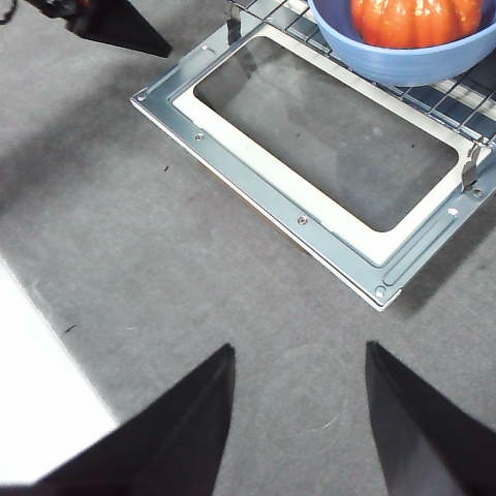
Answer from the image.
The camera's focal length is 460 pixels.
<question>How far left/right, up/down and in/out from the fingertips is the pumpkin at (413, 18)?
A: left: 0.069 metres; down: 0.098 metres; forward: 0.207 metres
B: left: 0.069 metres; up: 0.098 metres; forward: 0.207 metres
C: right: 0.069 metres; up: 0.098 metres; forward: 0.207 metres
D: right: 0.069 metres; down: 0.098 metres; forward: 0.207 metres</question>
<answer>C</answer>
